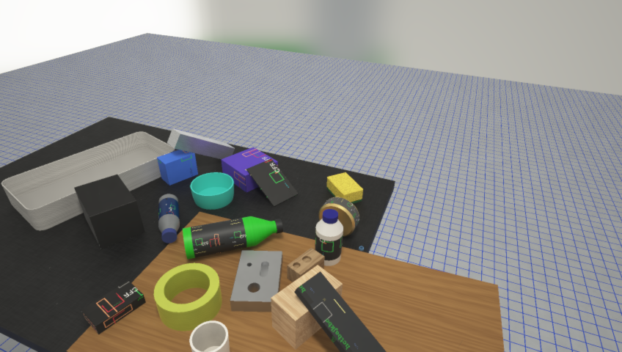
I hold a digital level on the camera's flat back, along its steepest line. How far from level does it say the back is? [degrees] 57°
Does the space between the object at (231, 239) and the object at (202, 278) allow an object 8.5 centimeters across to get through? no
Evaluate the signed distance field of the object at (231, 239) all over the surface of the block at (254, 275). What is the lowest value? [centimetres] 1.6 centimeters
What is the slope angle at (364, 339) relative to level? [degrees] 23°
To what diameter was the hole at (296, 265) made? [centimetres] 1.4 centimeters
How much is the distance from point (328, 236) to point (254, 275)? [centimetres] 15.6 centimeters
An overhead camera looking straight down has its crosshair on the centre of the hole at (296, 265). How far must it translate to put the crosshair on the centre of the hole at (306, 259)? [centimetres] 2.5 centimeters
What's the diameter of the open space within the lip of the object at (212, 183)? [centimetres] 9.7 centimeters
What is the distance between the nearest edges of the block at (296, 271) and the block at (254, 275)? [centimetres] 1.2 centimeters
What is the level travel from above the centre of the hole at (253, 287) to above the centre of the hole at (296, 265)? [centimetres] 8.9 centimeters
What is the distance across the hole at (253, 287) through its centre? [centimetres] 2.2 centimeters
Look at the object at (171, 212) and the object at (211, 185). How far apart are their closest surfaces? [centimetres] 3.4 centimeters
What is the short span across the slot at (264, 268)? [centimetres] 1.5 centimeters
